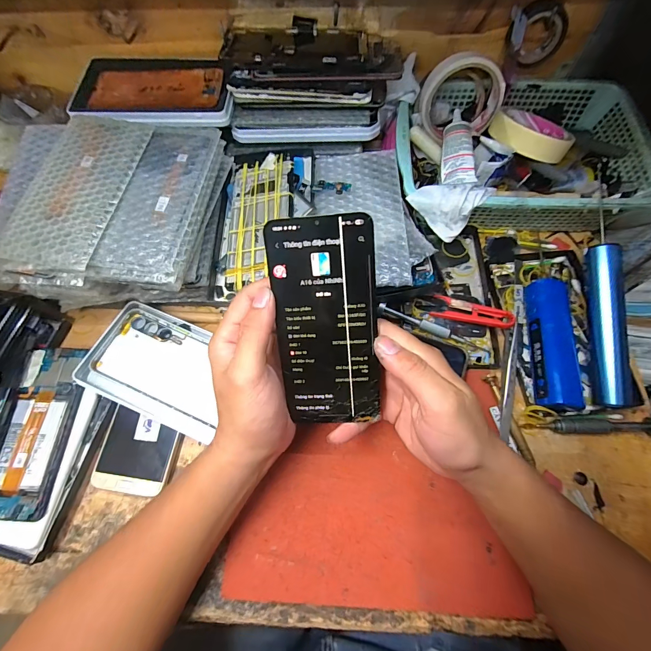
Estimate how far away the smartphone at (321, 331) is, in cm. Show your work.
Edges: (320, 215), (336, 423)
Actual size across the view ≈ 15.4 cm
Size in the image = √((336 − 320)² + (423 − 215)²) = 209 px
Focal length ≈ 340 px
Distance = focal length × actual size ÷ size in the image = 340 × 15.4 ÷ 209 = 25.1 cm
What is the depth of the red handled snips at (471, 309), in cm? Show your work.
Edges: (431, 298), (515, 317)
Actual size across the view ≈ 9.3 cm
Size in the image = √((515 − 431)² + (317 − 298)²) = 86 px
Distance = focal length × actual size ÷ size in the image = 340 × 9.3 ÷ 86 = 36.8 cm
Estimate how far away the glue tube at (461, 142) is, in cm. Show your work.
Edges: (456, 108), (459, 184)
Actual size across the view ≈ 8.6 cm
Size in the image = √((459 − 456)² + (184 − 108)²) = 76 px
Distance = focal length × actual size ÷ size in the image = 340 × 8.6 ÷ 76 = 38.5 cm
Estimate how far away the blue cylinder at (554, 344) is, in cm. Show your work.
Edges: (541, 278), (561, 411)
Actual size across the view ≈ 13.6 cm
Size in the image = √((561 − 541)² + (411 − 278)²) = 134 px
Distance = focal length × actual size ÷ size in the image = 340 × 13.6 ÷ 134 = 34.5 cm
